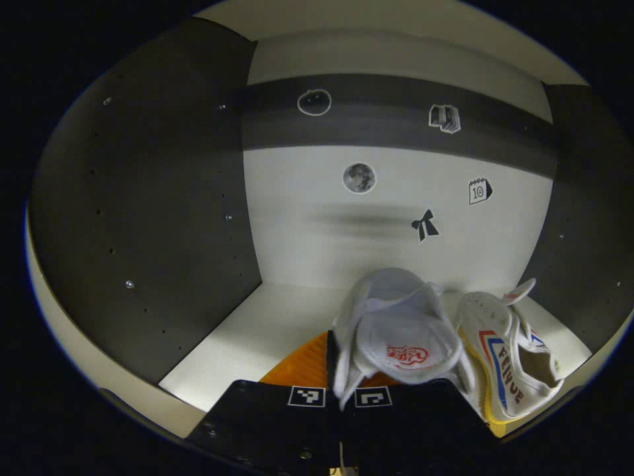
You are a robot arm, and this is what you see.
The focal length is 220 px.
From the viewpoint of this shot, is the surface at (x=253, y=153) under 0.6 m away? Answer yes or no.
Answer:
yes
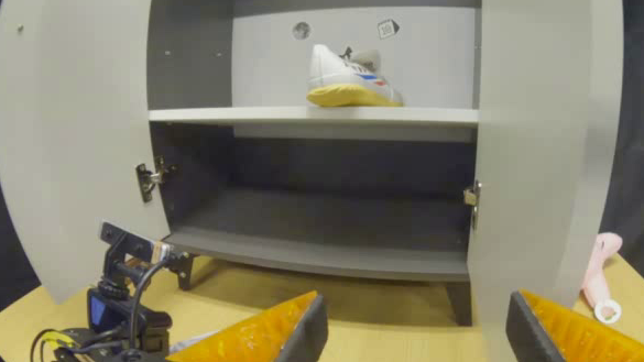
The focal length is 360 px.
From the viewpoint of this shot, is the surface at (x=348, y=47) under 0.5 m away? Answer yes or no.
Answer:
no
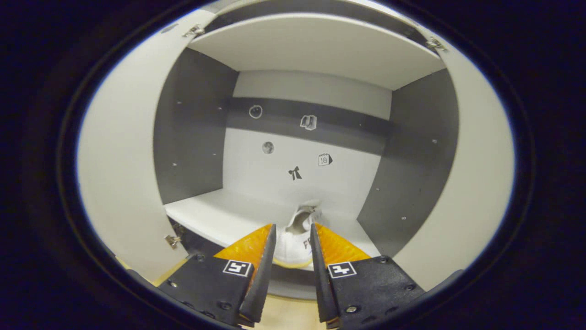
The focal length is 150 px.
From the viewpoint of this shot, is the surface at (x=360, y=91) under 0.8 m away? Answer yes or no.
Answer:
yes
